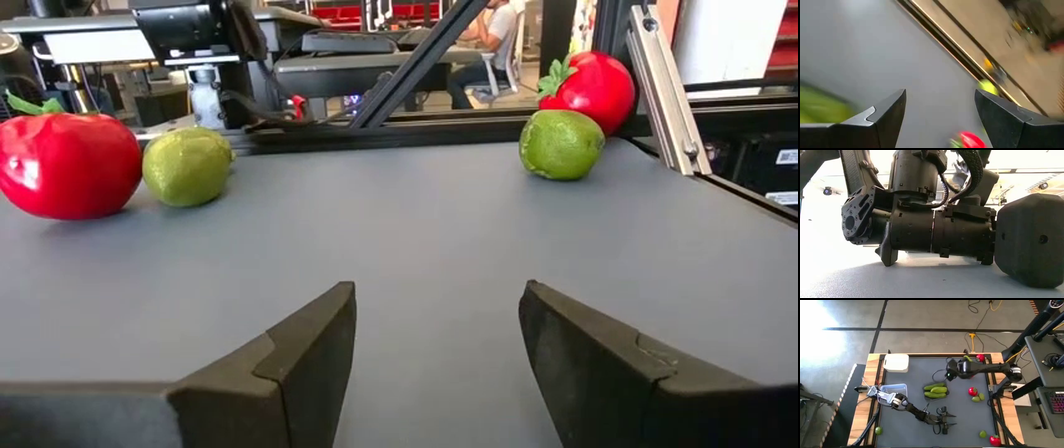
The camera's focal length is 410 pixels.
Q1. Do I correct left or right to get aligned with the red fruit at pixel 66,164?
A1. Left

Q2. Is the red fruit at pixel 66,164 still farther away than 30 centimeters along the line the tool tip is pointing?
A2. No

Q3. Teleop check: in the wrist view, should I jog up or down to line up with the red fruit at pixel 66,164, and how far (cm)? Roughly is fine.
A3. 1 centimeter up

